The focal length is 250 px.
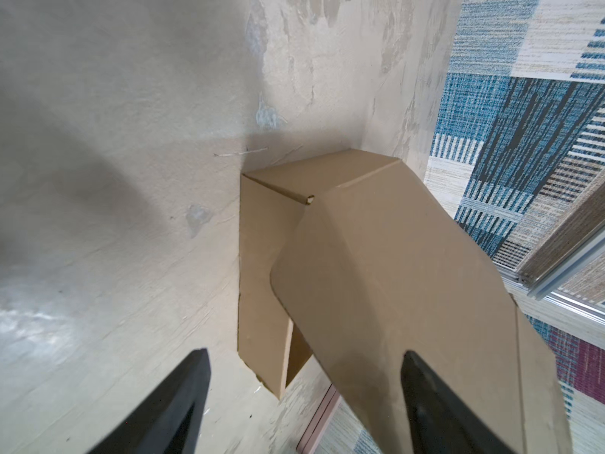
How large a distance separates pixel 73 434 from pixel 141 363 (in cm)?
3.6

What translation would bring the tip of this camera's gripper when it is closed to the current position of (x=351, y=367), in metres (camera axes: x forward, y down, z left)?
(0.012, 0.007, -0.021)

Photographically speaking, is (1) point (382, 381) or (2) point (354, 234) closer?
(1) point (382, 381)

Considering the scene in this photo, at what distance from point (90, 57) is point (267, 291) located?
13.4 centimetres

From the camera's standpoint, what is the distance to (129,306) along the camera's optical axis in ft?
0.41

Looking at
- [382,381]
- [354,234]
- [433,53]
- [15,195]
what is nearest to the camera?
[15,195]

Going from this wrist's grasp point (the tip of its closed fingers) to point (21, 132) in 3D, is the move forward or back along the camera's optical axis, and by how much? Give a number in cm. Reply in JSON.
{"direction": "back", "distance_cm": 2.0}

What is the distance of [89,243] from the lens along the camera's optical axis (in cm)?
10.1

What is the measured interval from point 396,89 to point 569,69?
1.213 feet

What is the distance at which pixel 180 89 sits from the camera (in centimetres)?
10.7

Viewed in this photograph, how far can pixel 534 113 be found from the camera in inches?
19.36

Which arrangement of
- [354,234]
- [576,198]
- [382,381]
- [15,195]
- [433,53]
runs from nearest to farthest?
1. [15,195]
2. [382,381]
3. [354,234]
4. [433,53]
5. [576,198]

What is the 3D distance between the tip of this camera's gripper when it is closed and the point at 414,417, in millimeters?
41

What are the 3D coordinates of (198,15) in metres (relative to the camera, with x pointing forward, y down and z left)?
(0.102, -0.081, 0.043)

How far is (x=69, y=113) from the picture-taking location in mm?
82

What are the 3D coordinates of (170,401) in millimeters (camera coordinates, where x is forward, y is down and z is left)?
(71, 45, 36)

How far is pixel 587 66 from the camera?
408 mm

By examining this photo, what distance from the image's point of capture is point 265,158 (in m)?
0.16

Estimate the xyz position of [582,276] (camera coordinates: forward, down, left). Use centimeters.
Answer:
(67.3, 12.1, -74.1)

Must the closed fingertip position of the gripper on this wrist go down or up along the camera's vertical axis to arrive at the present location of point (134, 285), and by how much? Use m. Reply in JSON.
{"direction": "up", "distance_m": 0.022}

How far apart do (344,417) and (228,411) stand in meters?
0.61

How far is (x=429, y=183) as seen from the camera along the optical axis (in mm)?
755

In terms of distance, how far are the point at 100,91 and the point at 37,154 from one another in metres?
0.03

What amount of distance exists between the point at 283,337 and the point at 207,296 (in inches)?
2.18

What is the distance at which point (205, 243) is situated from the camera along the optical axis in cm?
14.9

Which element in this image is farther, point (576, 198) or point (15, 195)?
point (576, 198)
